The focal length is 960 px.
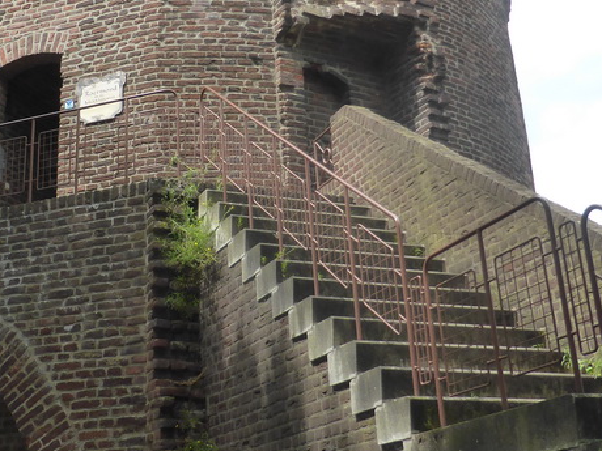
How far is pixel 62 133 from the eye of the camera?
450 inches

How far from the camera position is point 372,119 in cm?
1040

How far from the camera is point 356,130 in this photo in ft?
34.7

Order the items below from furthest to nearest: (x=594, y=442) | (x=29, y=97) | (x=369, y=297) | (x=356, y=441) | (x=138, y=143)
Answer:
(x=29, y=97), (x=138, y=143), (x=369, y=297), (x=356, y=441), (x=594, y=442)

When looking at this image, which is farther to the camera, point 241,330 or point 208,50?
point 208,50

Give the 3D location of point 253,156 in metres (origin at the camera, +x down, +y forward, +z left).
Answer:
(-0.74, 10.24, 0.51)

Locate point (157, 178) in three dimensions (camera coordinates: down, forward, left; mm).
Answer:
(-422, 8519, 1280)

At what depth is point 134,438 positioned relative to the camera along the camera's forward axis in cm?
769

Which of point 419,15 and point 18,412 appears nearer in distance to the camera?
point 18,412

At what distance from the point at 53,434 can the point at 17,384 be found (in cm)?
59

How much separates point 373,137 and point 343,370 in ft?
15.2

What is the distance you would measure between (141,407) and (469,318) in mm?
2662

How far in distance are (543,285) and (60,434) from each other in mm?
4010

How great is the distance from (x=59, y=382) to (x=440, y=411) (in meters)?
3.92

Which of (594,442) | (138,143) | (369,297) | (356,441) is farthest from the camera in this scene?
(138,143)

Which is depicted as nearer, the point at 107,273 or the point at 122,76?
the point at 107,273

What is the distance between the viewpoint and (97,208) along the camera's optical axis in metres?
8.47

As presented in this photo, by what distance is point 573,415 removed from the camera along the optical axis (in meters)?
4.39

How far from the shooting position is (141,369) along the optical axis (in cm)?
788

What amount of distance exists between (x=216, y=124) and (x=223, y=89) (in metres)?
1.25

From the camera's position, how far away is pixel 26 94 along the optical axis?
1323 centimetres

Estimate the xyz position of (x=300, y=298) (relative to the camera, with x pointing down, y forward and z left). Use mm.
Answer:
(495, 6682, 10)

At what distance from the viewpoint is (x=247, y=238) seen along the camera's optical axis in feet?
24.5
